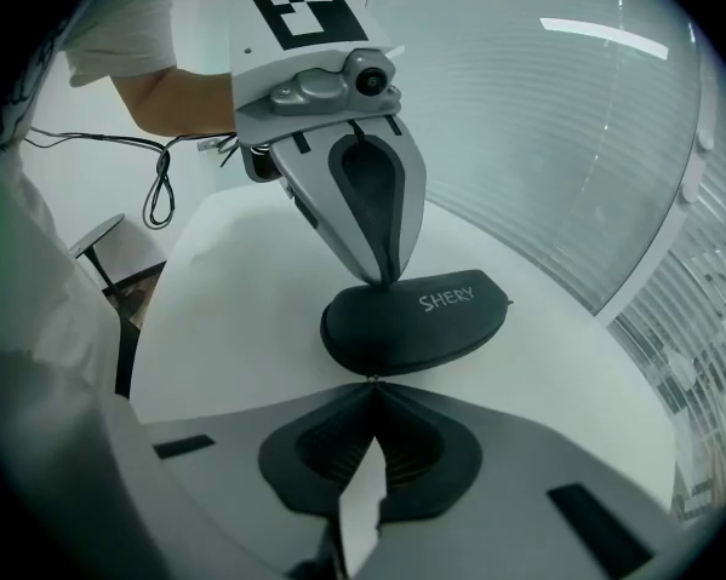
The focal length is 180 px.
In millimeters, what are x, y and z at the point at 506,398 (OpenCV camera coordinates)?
(113, 87, 108)

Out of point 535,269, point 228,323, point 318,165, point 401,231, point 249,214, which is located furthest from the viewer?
point 249,214

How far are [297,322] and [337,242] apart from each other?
95 millimetres

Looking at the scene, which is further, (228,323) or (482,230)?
(482,230)

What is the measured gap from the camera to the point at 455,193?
0.395 metres

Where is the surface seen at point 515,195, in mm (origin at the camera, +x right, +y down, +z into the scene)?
(306, -195, 279)

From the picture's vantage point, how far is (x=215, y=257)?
0.220 metres

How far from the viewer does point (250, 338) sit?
5.48 inches

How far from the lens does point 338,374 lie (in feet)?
0.407

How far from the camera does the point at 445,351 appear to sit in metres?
0.109

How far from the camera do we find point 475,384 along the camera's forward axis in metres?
0.120

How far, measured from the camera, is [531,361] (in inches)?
5.22

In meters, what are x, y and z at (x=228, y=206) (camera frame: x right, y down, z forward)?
(-0.318, -0.198, 0.360)

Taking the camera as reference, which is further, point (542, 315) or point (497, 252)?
point (497, 252)

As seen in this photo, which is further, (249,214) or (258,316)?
(249,214)

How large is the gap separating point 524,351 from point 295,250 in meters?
0.296

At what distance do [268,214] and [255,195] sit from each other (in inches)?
6.46

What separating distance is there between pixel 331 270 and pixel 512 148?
1.393 feet

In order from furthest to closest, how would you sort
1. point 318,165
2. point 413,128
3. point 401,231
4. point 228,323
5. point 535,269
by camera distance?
point 413,128 > point 535,269 > point 228,323 > point 401,231 > point 318,165

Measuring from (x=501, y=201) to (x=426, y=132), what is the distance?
282mm

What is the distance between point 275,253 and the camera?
23.0 centimetres

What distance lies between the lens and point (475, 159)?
320 millimetres
